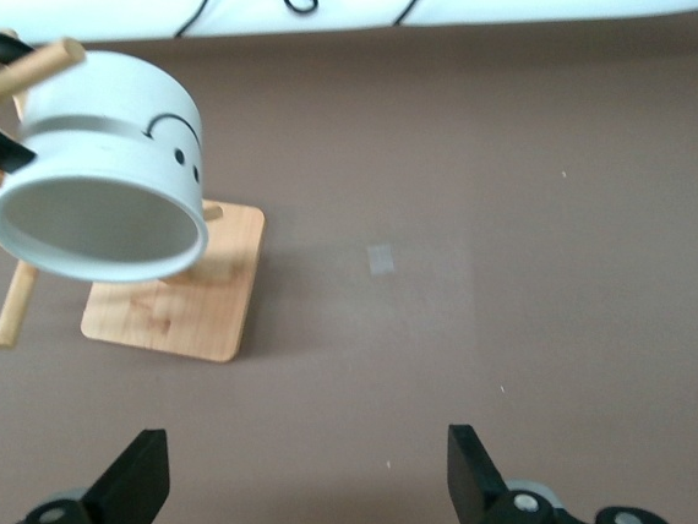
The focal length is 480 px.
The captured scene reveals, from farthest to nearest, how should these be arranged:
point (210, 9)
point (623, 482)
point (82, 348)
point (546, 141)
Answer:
point (210, 9) → point (546, 141) → point (82, 348) → point (623, 482)

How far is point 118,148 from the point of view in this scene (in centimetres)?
20.1

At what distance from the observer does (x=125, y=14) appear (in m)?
0.573

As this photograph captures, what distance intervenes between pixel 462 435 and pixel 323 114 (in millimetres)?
447

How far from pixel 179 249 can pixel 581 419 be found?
39.2 cm

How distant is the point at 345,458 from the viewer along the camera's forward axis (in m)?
0.440

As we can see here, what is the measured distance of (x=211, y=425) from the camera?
45.0cm

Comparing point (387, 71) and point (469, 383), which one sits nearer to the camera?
point (469, 383)

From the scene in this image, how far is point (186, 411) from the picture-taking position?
454 mm

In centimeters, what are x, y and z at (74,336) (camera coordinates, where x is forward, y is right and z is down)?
(47.4, -27.9, 7.5)

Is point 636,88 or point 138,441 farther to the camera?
point 636,88

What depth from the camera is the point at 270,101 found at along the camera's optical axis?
0.533m

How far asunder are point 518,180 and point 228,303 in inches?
12.86

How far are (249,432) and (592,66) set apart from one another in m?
0.538

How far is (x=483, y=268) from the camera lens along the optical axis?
0.481 m

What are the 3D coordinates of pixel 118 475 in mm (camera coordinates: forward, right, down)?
(119, -59, 54)

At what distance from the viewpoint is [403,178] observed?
50.6cm

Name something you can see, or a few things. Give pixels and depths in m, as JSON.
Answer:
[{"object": "stand", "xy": [206, 305], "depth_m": 0.470}]
